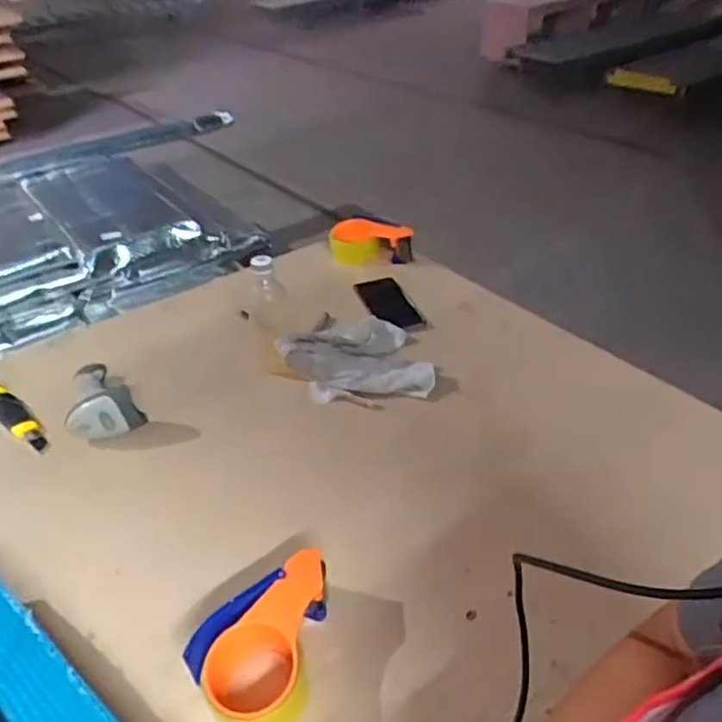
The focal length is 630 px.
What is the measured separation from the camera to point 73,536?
0.71 metres

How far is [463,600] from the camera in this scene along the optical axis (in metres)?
0.63

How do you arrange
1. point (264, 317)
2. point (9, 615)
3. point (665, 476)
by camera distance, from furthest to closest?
point (264, 317)
point (665, 476)
point (9, 615)

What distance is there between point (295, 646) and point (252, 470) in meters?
0.27

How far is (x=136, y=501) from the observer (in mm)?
749

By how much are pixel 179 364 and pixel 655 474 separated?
68.1 centimetres

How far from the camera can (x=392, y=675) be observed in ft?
1.88

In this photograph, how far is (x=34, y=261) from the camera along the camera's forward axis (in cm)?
192.9

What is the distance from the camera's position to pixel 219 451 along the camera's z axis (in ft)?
2.69

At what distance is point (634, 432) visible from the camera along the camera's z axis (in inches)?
31.06

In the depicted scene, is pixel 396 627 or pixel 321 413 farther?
pixel 321 413

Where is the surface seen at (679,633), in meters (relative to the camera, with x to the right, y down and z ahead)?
(0.197, 0.168, 0.390)

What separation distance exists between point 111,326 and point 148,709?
63.8 centimetres

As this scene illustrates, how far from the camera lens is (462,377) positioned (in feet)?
2.98

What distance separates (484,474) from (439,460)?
0.06 m

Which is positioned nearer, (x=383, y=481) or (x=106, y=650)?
(x=106, y=650)

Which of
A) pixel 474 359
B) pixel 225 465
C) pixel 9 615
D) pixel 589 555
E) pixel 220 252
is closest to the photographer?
pixel 9 615

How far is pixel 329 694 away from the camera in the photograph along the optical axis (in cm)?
56.2

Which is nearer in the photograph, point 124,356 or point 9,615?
point 9,615

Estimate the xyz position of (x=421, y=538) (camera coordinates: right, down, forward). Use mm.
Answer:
(67, 197, 699)

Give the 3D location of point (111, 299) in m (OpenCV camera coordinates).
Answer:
(-0.846, -0.209, 2.139)

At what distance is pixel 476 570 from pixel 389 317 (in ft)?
1.53

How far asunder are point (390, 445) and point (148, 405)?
350mm
